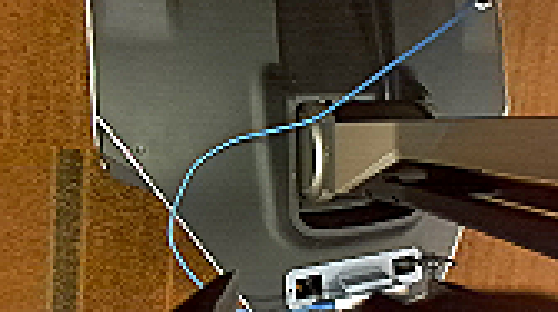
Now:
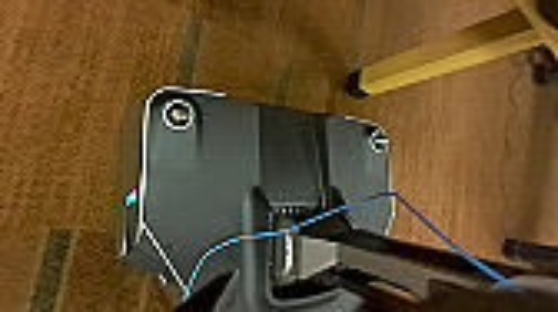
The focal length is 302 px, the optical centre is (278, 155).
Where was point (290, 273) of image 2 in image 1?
[323, 187]
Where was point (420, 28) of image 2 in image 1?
out of view
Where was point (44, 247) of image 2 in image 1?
[56, 168]
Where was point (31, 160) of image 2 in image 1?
[22, 71]
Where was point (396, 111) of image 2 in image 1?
out of view
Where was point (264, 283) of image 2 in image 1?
[287, 204]
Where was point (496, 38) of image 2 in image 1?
out of view
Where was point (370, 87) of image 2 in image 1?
out of view
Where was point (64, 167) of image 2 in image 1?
[59, 77]
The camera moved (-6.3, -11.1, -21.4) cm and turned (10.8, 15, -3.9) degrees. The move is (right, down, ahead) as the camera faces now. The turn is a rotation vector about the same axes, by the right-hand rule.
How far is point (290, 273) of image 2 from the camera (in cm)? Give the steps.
Match in image 1: (323, 187)
Lens distortion: small
With the camera's turn undone = (323, 187) rotated by (-10.8, -15, 3.9) degrees = (239, 247)
Parallax in x = 239 - 290 = -51 px
Pixels from centre = 239 - 278 = -39 px
Depth = (focal length * move right - pixels from centre * move ahead) / parallax = (302 * (-6.3) - (-39) * (-21.4)) / (-51) = (-1902.6 - 834.6) / (-51) = -2737.2 / (-51) = 53.7 cm
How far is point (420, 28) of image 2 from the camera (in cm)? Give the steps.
Match in image 1: out of view, so can't triangulate
Estimated depth ~ 147.2 cm
